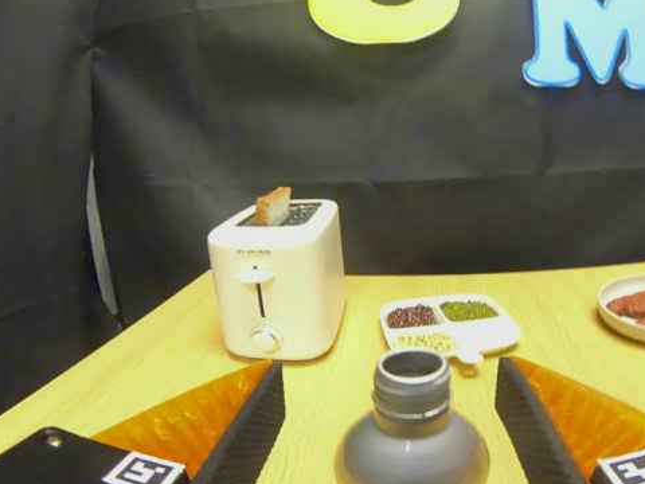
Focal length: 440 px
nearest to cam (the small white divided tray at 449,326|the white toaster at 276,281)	white toaster
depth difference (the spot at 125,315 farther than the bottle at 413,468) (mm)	783
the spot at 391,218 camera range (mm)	741
